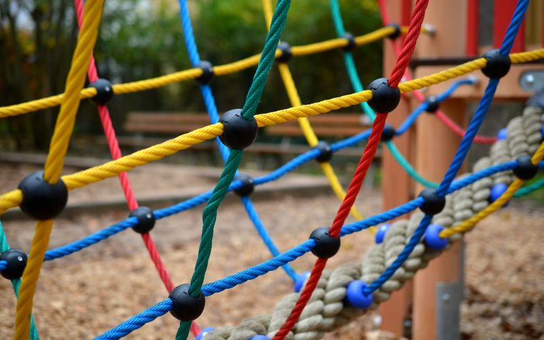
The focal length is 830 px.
> Depth of the point at (491, 68) minus depth of the point at (41, 224)?
347 millimeters.
> In terms of distance to the camera, which is greater: the black plastic connector ball at (42, 196) or the point at (378, 283)?
The point at (378, 283).
> Distance of the point at (66, 123) from the lens?
837 millimeters.
> Based on this photo, what's the distance between the point at (66, 123) and the black plastic connector ball at (42, 196)?
79 millimeters.
